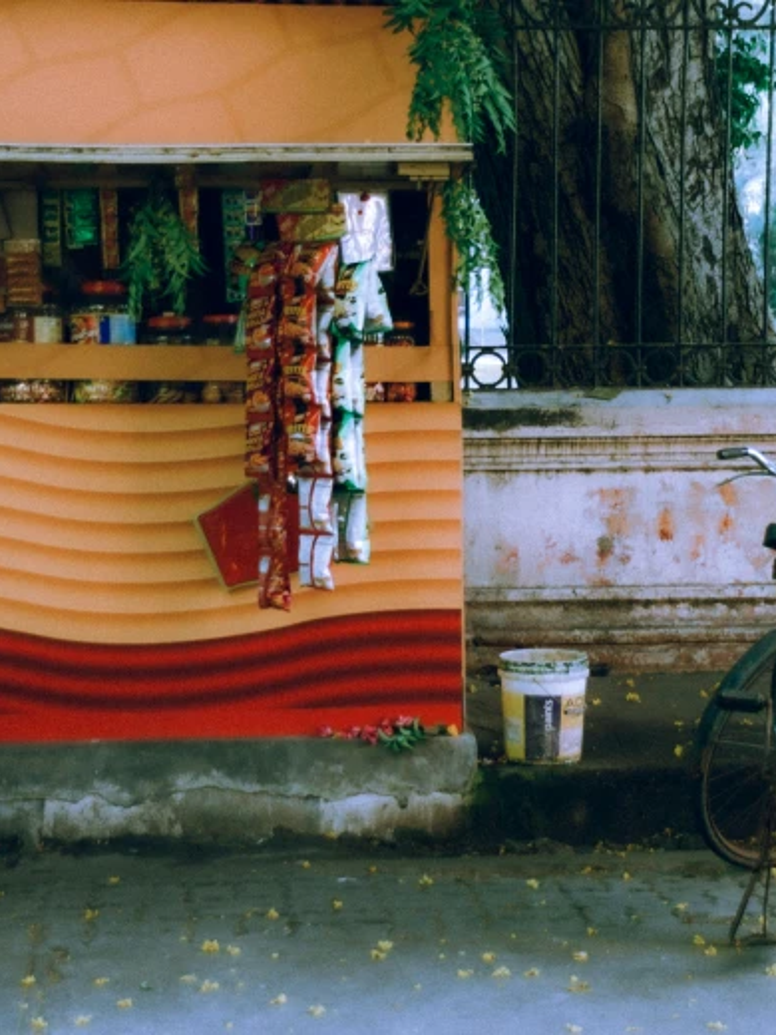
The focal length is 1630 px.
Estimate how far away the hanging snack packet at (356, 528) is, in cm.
544.1
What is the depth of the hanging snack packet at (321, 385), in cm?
528.9
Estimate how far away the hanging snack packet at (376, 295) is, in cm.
543.0
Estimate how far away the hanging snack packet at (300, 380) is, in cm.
527.3
